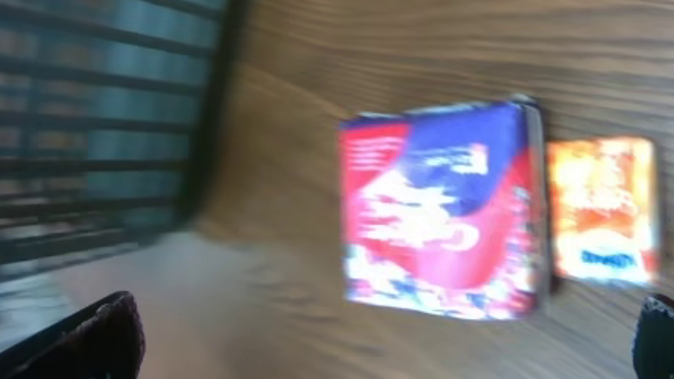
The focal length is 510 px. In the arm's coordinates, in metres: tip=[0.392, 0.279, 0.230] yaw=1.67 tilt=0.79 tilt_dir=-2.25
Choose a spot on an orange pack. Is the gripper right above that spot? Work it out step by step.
Orange pack: pixel (604, 197)
Going straight down, the gripper lands at: (621, 235)
Error right in the image ≈ -0.008 m
Error up in the image ≈ 0.020 m
Image right, in the arm's axes = (cos(yaw), sin(yaw)) = (cos(1.67), sin(1.67)) = (-0.099, 0.995)
Image up, in the arm's axes = (-sin(yaw), cos(yaw)) = (-0.995, -0.099)
Move = error right × image right + error up × image up = -0.008 × (-0.099, 0.995) + 0.020 × (-0.995, -0.099) = (-0.019, -0.010) m
Goal = tip + move = (0.392, 0.279) + (-0.019, -0.010) = (0.373, 0.269) m
Distance to move = √((-0.019)² + (-0.010)²) = 0.021 m
Lined up (within 0.02 m)? 0.021 ≥ 0.02, so no
